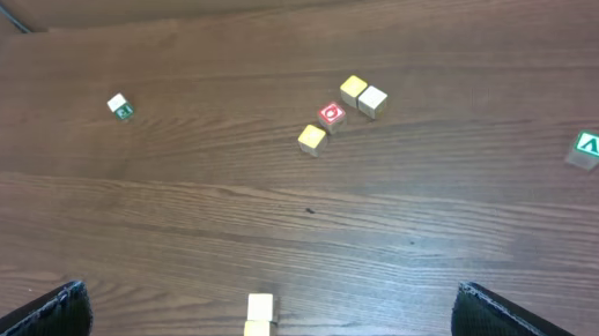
Which way should the end effector shift to line up with the pale yellow block @ [258, 328], left or right?

Left.

How far in front of the tool tip does the pale yellow block @ [258, 328] sit along the tool axis, ignoring sideways offset? A rough figure will do.

24 cm.

